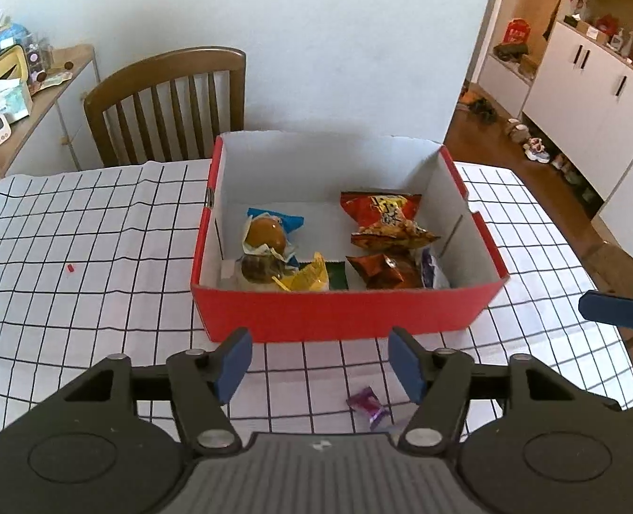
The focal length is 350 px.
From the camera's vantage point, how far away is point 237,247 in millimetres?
417

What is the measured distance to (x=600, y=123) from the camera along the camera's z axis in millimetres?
1507

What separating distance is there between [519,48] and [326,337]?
3.052 meters

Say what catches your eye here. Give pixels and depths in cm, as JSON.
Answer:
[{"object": "small purple wrapped candy", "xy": [367, 405], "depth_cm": 30.7}, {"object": "tiny red scrap", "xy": [71, 268], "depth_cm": 36.8}, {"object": "wooden chair", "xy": [178, 113], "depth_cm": 87.7}, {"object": "orange-red chip bag", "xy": [386, 219], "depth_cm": 38.7}, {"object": "yellow wrapper", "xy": [308, 275], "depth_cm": 32.6}, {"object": "red cardboard box", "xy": [343, 313], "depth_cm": 29.7}]

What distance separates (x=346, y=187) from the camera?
1.506ft

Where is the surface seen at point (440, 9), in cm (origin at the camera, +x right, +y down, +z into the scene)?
(40.3, -80.7, 89.6)

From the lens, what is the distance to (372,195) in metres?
0.436

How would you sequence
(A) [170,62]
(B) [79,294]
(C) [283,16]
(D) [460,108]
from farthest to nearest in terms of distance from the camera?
(D) [460,108] → (C) [283,16] → (A) [170,62] → (B) [79,294]

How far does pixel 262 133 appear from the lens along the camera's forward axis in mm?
389

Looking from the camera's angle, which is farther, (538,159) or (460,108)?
(460,108)

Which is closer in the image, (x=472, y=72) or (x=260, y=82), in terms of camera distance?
(x=260, y=82)

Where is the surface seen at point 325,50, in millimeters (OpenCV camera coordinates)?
(28, -656, 987)

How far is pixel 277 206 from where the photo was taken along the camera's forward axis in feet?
1.517

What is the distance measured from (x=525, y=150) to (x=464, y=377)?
2600 millimetres

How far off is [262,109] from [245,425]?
41.94 inches

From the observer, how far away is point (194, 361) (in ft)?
0.303

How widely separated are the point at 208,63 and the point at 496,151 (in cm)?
199.7

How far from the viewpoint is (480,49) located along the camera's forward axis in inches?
93.86
